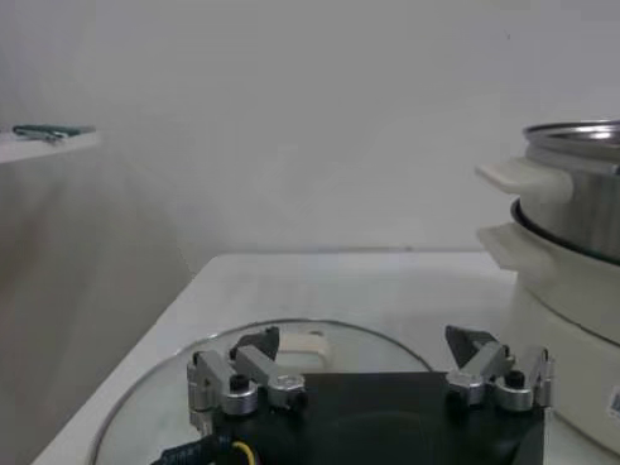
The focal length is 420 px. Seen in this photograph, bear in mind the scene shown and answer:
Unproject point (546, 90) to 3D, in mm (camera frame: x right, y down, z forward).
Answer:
(344, -207, 577)

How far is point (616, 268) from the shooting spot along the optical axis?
23.8cm

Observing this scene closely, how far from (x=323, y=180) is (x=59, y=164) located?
43.7 centimetres

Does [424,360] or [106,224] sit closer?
[424,360]

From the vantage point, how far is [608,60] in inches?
21.79

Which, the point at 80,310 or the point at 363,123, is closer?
the point at 363,123

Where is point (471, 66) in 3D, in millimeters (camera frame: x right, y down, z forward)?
(233, -239, 581)

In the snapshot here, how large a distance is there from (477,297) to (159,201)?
20.55 inches

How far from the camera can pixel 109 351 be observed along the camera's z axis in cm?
82.6

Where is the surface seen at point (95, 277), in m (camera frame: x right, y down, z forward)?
(-0.384, 0.081, 0.774)

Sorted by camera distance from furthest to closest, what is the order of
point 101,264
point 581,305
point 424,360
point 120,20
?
point 101,264 → point 120,20 → point 424,360 → point 581,305

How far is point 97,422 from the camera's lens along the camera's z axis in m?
0.360

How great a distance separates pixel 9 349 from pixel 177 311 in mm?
544

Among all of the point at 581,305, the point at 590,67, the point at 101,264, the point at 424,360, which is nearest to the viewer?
the point at 581,305

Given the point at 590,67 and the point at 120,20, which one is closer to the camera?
the point at 590,67

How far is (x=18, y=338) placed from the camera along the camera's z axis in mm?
839

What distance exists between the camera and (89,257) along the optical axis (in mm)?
763

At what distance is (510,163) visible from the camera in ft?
1.036

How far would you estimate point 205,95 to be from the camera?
25.42 inches

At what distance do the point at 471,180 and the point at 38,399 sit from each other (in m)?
0.950

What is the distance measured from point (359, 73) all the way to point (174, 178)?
338mm

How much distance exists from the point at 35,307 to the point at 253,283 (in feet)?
1.604

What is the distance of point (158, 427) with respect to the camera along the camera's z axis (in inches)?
13.50
